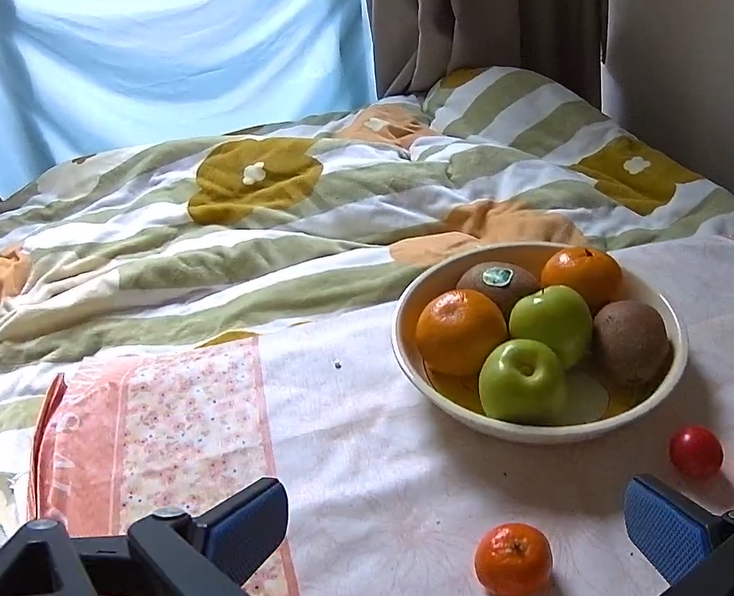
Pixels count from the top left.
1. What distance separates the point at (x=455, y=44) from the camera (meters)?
1.25 meters
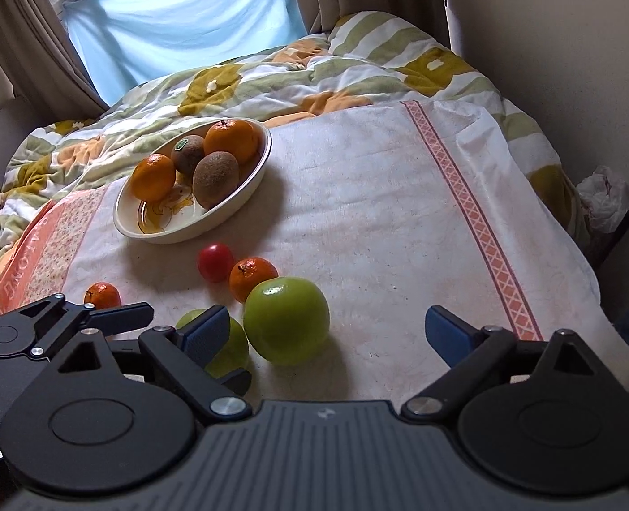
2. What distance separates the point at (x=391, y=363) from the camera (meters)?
0.20 meters
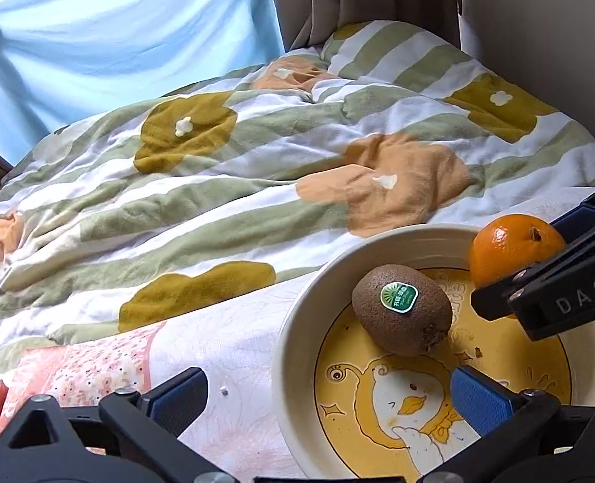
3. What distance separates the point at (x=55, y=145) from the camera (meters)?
0.99 meters
